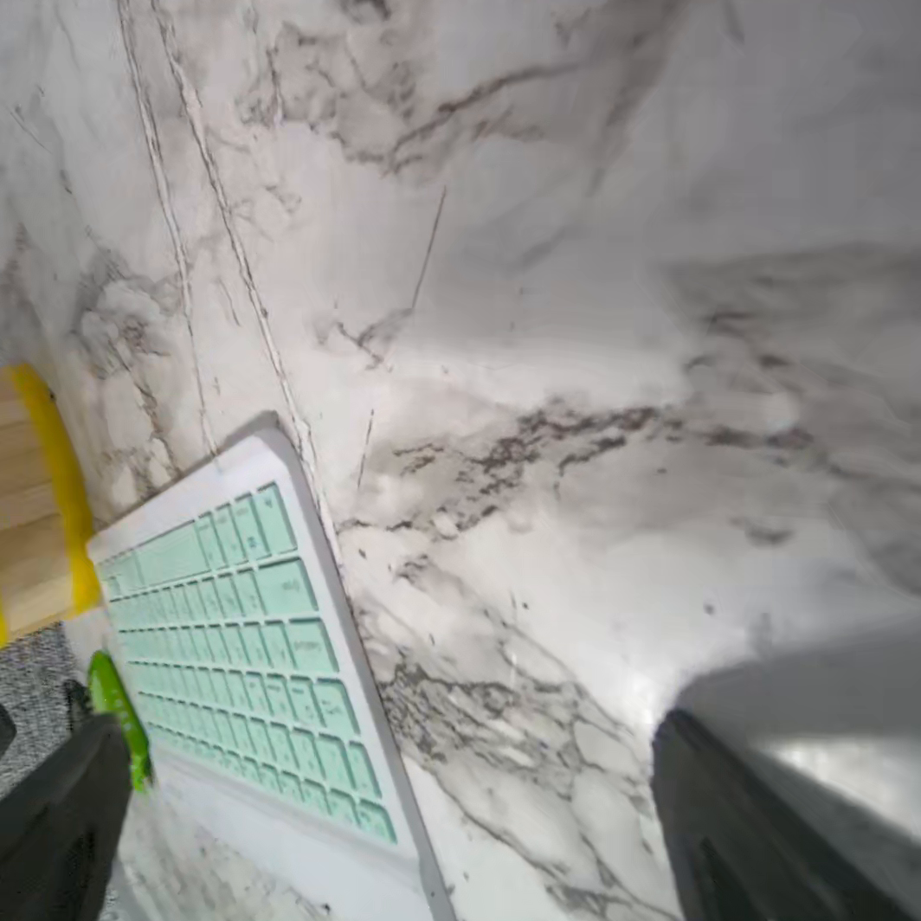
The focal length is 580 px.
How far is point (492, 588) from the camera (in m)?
0.123
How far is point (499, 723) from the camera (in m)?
0.130
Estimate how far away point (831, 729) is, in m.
0.080
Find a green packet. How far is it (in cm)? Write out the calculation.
Position in the image: (103, 668)
Edges: (92, 659), (146, 783)
Size in the image = sqrt((146 - 92)^2 + (783 - 659)^2) = 135 px
Actual size: about 8.7 cm
Depth = focal length * actual size / size in the image = 580 * 8.7 / 135 = 37.4 cm
